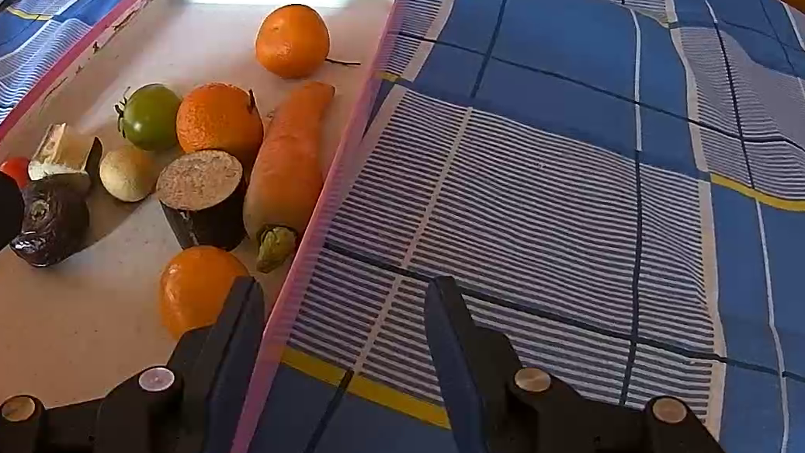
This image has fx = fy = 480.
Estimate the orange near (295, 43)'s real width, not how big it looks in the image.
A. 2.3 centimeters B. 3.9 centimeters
B.
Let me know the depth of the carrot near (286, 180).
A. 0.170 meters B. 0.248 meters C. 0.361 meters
A.
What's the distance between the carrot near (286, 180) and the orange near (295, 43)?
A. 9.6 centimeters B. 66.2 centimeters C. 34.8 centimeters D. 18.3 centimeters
A.
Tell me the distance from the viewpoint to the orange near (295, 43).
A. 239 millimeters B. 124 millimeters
A.
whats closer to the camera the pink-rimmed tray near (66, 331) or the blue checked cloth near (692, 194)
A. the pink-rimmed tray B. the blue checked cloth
A.
